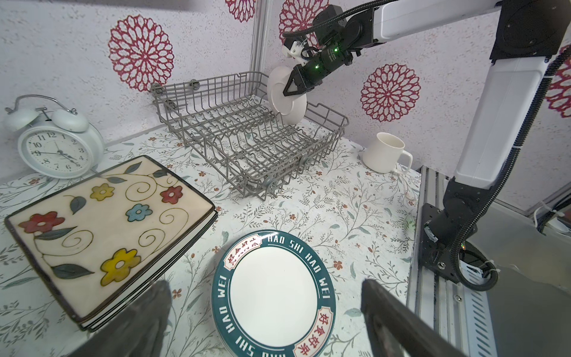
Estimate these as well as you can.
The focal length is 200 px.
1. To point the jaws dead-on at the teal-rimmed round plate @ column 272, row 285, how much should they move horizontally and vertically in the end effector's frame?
Right by 0.4 inches, then down by 7.9 inches.
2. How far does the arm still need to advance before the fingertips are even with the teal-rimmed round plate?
About 5.9 inches.
